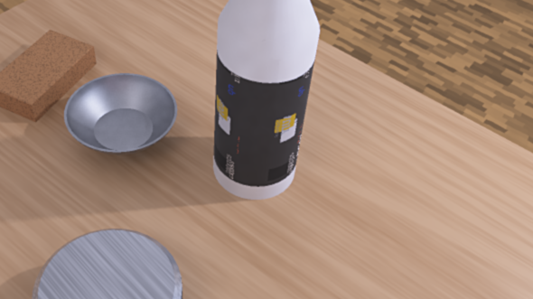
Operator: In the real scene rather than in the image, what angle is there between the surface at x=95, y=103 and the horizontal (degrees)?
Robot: 43
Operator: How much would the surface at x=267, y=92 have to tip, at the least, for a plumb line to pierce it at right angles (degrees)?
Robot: 90
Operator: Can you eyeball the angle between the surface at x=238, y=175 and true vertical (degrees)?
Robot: 0
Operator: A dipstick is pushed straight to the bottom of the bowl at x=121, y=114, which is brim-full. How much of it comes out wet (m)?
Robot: 0.020
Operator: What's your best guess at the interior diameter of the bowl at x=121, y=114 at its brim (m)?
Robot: 0.079
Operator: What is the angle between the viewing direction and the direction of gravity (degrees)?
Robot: 42
